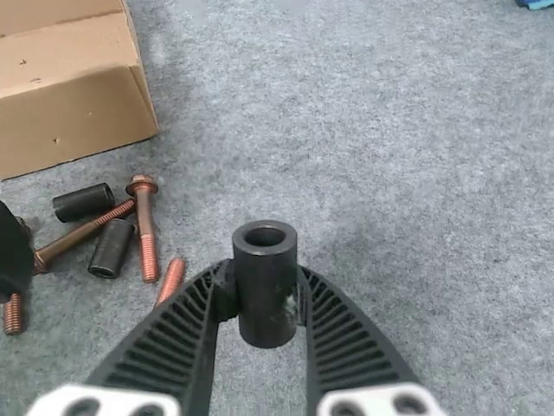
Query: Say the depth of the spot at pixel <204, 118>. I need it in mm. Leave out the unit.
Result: 317
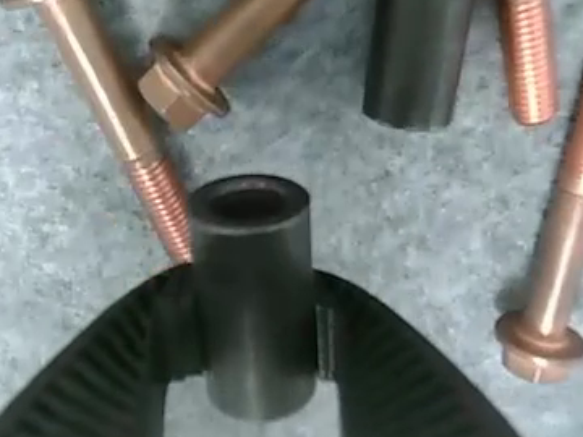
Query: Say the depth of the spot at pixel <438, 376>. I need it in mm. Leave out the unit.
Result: 101
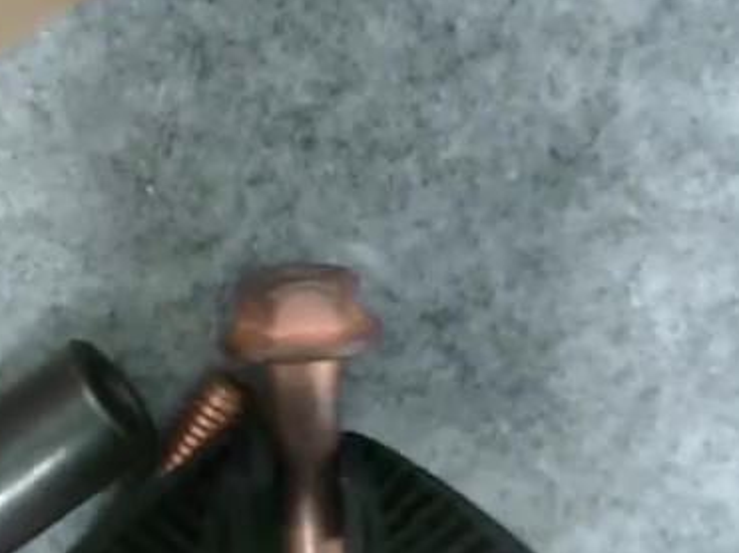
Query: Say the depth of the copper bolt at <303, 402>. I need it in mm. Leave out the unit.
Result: 114
